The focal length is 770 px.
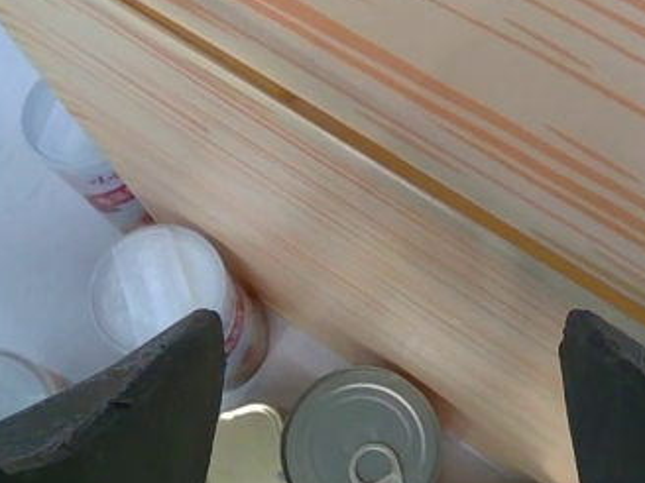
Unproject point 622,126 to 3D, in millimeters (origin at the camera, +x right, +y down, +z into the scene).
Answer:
(67, -26, 165)

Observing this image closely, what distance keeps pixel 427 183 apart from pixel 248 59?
0.165 ft

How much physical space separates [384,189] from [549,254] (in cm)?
4.3

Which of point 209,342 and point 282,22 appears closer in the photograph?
point 209,342

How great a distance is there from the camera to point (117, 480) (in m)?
0.095

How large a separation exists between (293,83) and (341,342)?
0.260 metres

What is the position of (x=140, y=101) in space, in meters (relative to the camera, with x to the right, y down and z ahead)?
(-0.058, -0.045, 0.253)

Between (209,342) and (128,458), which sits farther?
(209,342)

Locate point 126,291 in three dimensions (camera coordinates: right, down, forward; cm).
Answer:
(-9.2, 2.4, 37.7)

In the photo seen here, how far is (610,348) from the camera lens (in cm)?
11.6

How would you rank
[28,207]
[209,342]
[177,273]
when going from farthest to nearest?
1. [28,207]
2. [177,273]
3. [209,342]

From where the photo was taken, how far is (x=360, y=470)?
35.1cm

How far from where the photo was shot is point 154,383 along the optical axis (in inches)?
4.27

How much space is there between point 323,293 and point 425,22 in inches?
6.73

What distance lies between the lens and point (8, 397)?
1.101ft

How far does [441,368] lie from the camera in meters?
0.310

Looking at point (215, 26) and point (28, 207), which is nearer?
point (215, 26)

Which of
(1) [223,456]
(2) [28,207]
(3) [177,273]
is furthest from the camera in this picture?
(2) [28,207]

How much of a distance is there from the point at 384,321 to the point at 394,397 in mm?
72

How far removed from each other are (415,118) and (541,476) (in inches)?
10.51

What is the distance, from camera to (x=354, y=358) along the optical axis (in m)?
0.437

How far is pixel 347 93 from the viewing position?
0.568 ft

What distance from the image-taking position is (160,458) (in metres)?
0.111
